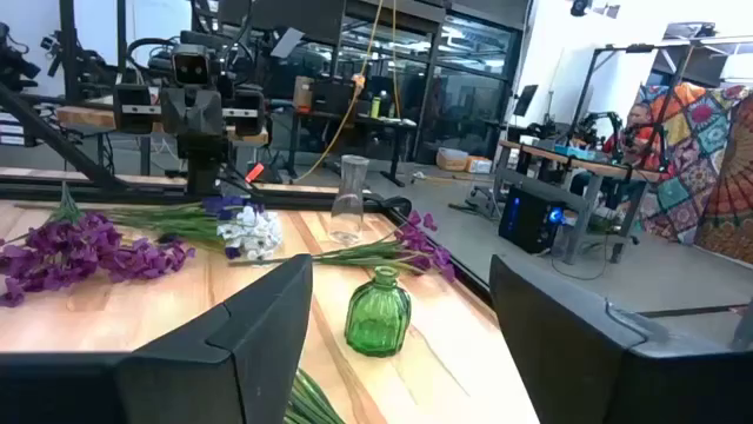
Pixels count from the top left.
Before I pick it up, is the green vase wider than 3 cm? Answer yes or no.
Yes.
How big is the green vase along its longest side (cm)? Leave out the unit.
9.0
